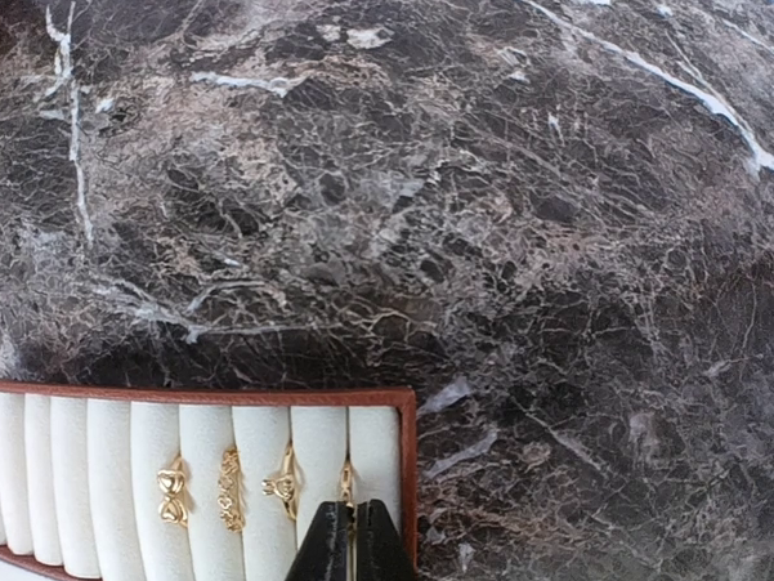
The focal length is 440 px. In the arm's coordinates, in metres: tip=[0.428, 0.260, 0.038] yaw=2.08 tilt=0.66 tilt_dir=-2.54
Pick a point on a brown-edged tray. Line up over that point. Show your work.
Brown-edged tray: pixel (397, 397)
Going straight down, the gripper lands at: (351, 518)
Gap right in the image ≈ 0.011 m
Gap up in the image ≈ 0.030 m
Image right, in the arm's axes = (cos(yaw), sin(yaw)) = (cos(2.08), sin(2.08)) = (-0.487, 0.873)
Image up, in the arm's axes = (-sin(yaw), cos(yaw)) = (-0.873, -0.487)
Move = gap right * image right + gap up * image up = 0.011 * (-0.487, 0.873) + 0.030 * (-0.873, -0.487) = (-0.032, -0.005) m
New position = tip + move = (0.428, 0.260) + (-0.032, -0.005) = (0.396, 0.255) m
Length of the move = sqrt((-0.032)^2 + (-0.005)^2) = 0.032 m
Already lined up (within 0.02 m)? 0.032 >= 0.02, so no
